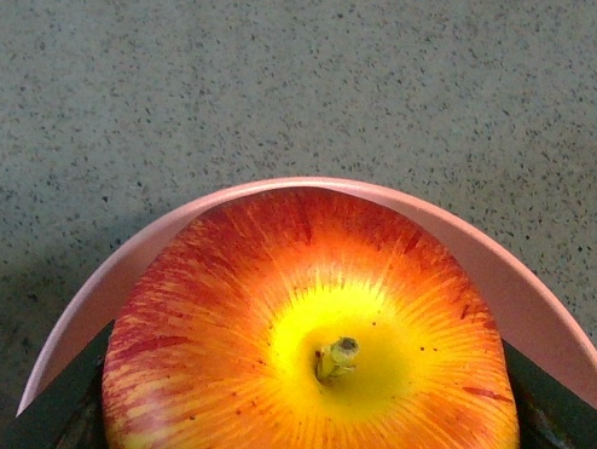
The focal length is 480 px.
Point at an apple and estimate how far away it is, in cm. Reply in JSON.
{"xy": [306, 353], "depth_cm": 7.2}
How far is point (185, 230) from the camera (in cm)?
8.2
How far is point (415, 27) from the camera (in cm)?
24.7
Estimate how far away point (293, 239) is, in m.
0.077
